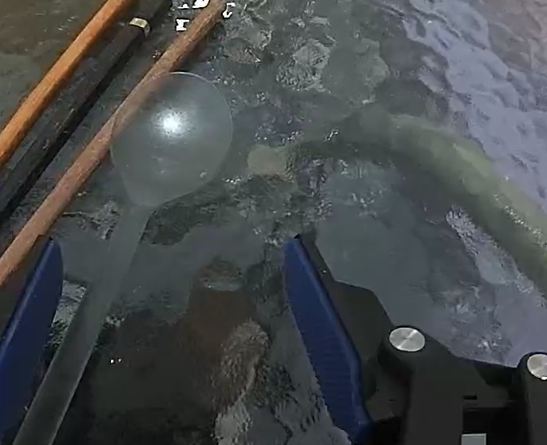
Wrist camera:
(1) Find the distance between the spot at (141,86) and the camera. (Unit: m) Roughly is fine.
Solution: 0.15 m
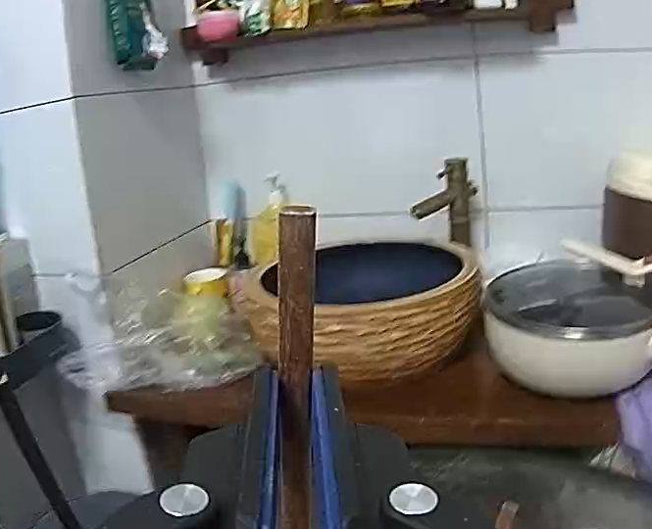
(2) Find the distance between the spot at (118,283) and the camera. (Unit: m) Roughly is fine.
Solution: 1.00 m
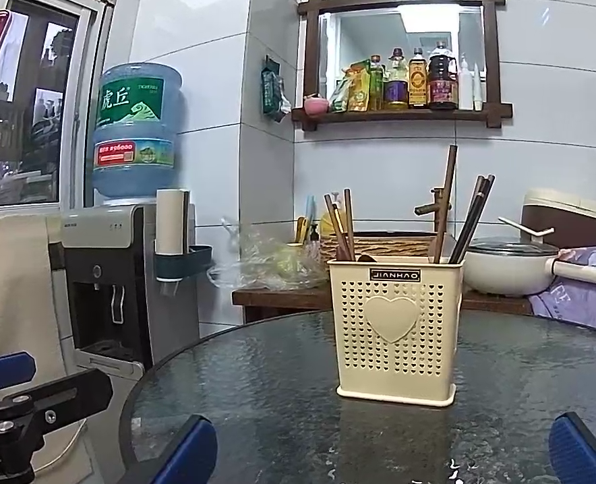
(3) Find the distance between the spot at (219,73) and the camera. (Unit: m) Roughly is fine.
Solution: 1.21 m
